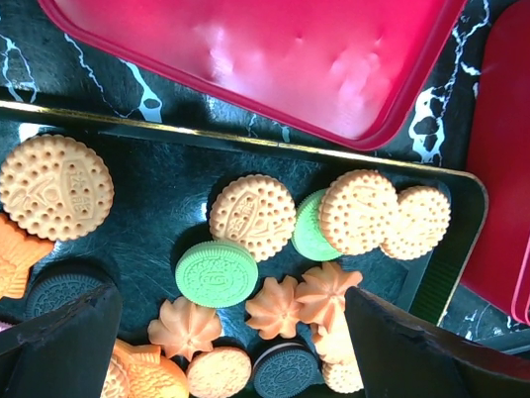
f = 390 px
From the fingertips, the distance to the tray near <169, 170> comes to 7.6 cm.
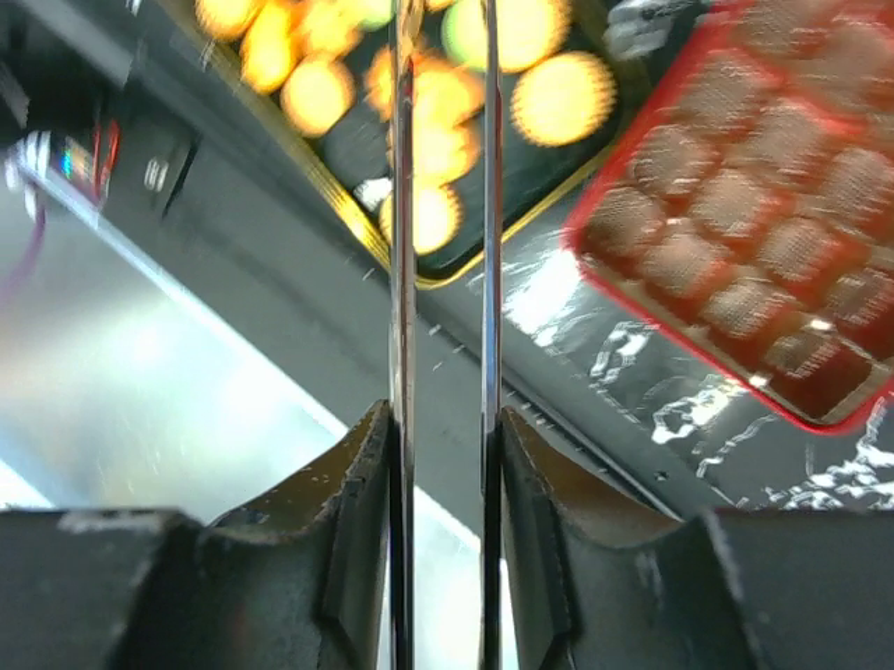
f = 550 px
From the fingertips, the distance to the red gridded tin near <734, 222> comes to 24.8 cm.
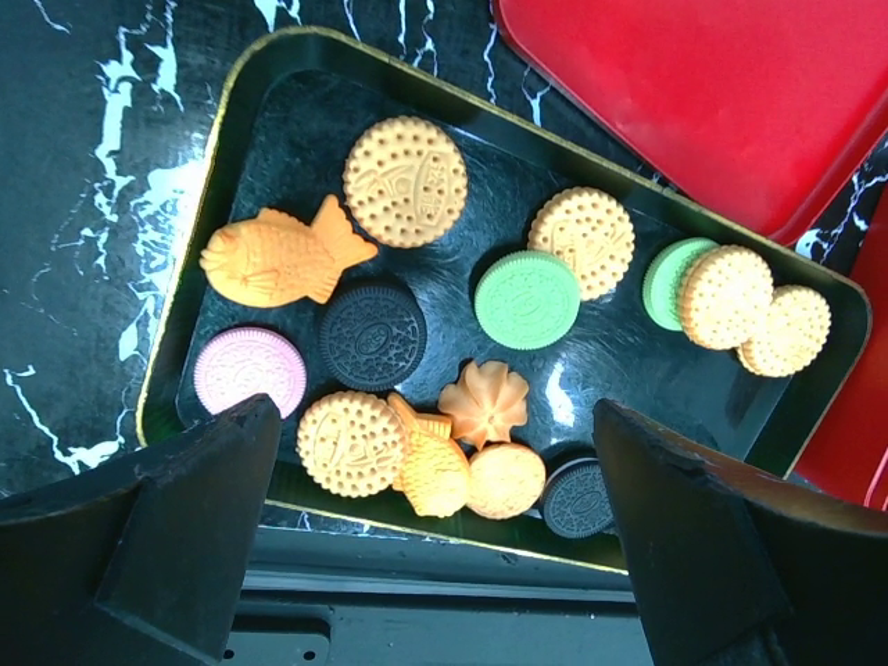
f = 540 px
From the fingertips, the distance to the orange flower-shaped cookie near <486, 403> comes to 9.7 cm.
